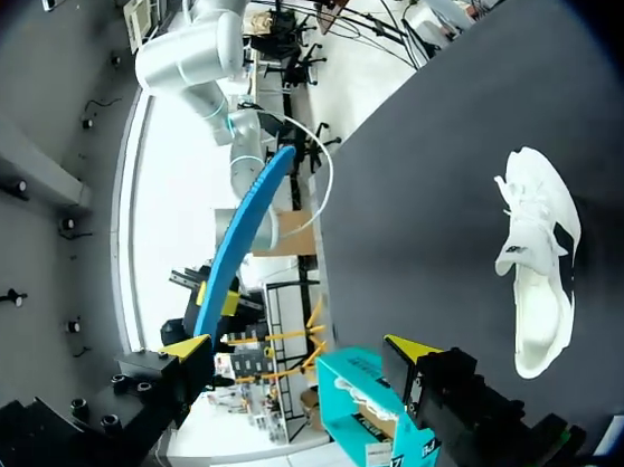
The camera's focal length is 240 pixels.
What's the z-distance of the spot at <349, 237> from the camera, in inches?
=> about 30.0 inches
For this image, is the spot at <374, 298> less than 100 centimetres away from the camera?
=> yes
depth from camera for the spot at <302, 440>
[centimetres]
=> about 236.8 centimetres
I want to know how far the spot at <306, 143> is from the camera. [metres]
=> about 2.530 metres
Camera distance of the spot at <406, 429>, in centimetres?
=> about 29.6 centimetres
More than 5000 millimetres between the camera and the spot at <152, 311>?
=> no
